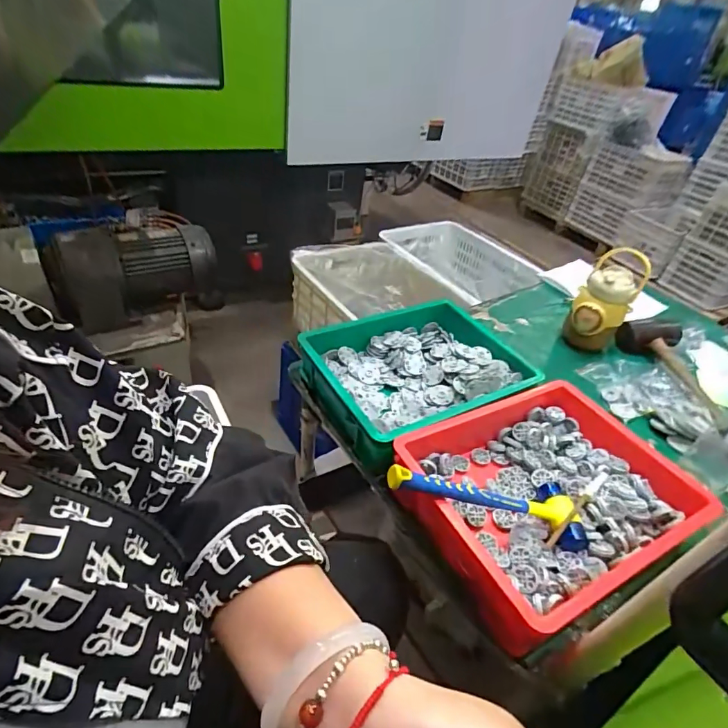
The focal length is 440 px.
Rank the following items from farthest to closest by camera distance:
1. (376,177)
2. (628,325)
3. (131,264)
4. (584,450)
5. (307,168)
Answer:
(376,177)
(307,168)
(131,264)
(628,325)
(584,450)

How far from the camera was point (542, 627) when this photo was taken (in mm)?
418

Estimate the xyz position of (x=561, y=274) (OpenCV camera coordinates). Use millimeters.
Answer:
(569, -258, 1287)

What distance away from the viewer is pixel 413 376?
0.781 m

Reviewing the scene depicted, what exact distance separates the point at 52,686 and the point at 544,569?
1.650 ft

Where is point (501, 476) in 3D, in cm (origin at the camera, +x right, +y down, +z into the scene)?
(20.2, 16.6, 64.8)

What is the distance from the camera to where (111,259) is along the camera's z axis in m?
1.315

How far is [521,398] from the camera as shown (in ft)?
2.239

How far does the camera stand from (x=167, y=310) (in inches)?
54.70

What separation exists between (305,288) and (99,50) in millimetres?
1858

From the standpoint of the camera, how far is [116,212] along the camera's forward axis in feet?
6.066

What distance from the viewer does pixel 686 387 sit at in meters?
0.852

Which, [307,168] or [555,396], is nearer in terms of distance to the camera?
[555,396]

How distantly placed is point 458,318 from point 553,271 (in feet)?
1.914

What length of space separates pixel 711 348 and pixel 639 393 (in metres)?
0.338

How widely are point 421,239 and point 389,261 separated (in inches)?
8.93

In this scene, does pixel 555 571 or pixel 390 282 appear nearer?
pixel 555 571

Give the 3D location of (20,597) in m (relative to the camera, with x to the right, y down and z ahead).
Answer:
(-0.120, 0.082, 0.147)

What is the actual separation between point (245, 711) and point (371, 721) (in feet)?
0.909

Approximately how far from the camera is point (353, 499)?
3.078ft

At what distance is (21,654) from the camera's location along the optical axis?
150 mm

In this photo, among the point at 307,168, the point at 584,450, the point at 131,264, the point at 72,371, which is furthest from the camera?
the point at 307,168
